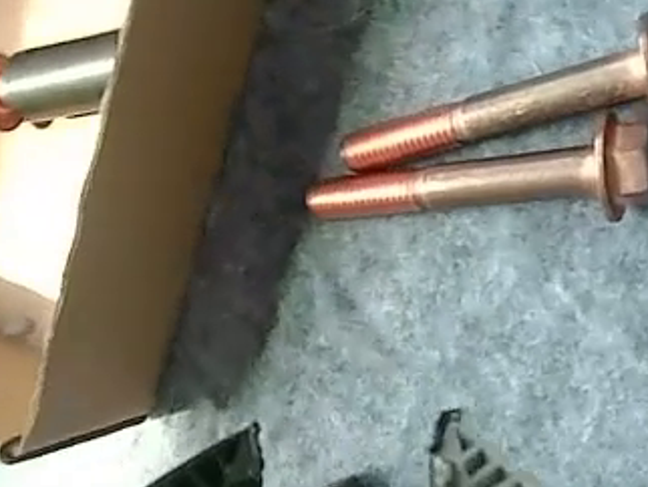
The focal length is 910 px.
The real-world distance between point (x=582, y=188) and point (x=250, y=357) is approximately 9 centimeters.
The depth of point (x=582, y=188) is 18 centimeters.
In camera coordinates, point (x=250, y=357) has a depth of 22 centimeters.
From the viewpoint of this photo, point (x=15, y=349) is 24 centimeters away.
